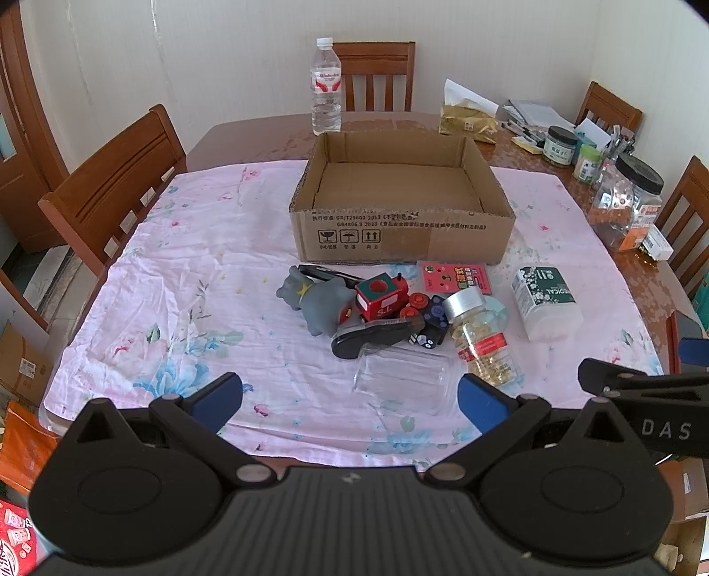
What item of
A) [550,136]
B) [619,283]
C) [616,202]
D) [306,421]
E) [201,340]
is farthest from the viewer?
[550,136]

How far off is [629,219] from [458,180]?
11.75 inches

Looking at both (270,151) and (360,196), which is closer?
(360,196)

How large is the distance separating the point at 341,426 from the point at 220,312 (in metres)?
0.183

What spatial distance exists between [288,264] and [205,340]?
0.442ft

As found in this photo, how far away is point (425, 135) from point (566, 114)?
1.404m

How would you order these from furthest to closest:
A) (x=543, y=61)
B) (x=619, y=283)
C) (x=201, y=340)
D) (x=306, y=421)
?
(x=543, y=61) > (x=619, y=283) > (x=201, y=340) > (x=306, y=421)

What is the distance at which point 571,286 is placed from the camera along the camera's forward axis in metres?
0.359

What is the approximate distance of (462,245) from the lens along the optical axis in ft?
1.171

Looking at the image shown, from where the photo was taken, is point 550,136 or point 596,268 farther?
point 550,136

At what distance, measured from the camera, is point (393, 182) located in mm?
487

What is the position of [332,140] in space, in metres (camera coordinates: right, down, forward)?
(-0.031, -0.260, 0.503)

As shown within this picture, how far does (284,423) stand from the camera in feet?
0.880

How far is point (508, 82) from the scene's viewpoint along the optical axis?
3.799ft

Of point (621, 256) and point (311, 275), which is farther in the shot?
point (621, 256)

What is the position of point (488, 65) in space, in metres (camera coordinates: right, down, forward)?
(0.617, -1.040, 1.108)

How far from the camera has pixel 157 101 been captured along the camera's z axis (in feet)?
3.903

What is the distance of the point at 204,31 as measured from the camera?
0.967m

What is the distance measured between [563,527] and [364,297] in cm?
26.6

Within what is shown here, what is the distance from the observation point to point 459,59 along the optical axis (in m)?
1.104

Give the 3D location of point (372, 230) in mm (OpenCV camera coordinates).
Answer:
(23, -73, 349)

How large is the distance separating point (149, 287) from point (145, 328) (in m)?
0.065

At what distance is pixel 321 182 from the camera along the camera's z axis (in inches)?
19.23
